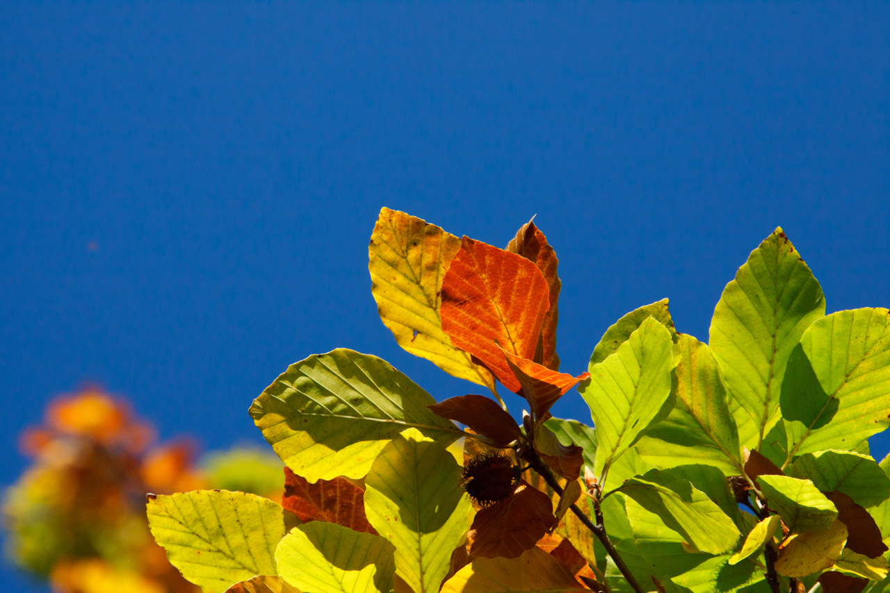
Question: Let me know the depth of the green leaf at (763, 326).
Answer: approximately 35 cm

Question: How long is the green leaf at (763, 326) in actual size?
Answer: approximately 9 cm

Question: Does the yellow leaf at (416, 288) have a width larger than 6 cm?
Answer: nope

